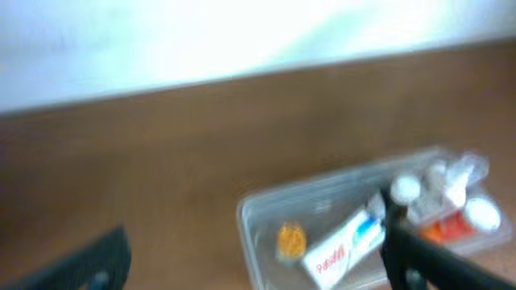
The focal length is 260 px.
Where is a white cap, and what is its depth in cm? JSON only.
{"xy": [405, 186], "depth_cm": 32.9}
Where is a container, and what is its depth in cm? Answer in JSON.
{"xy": [318, 201], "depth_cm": 40.3}
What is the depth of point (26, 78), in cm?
49.5
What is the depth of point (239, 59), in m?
0.571
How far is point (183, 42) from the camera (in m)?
0.509
